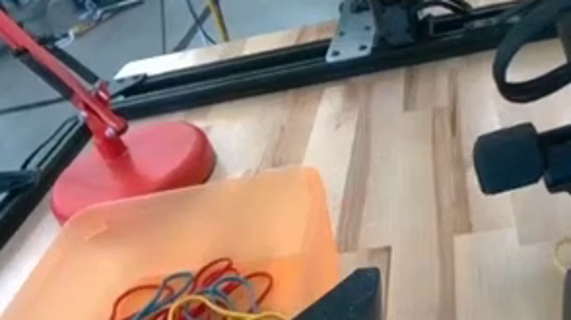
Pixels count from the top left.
Could you estimate how far point 274,4 is from the camera? Give it in centimeters. A rough figure will do. Digits only. 353
the camera and point 331,84 less than 53 cm apart? Reply YES or NO. NO
How far off is point 247,161 from whoever took this picture? Give it in centimeters. A rough figure will do. Digits only. 60
distance point 164,237 and point 284,278
Give it in centimeters. A rough figure will do. Digits only. 10
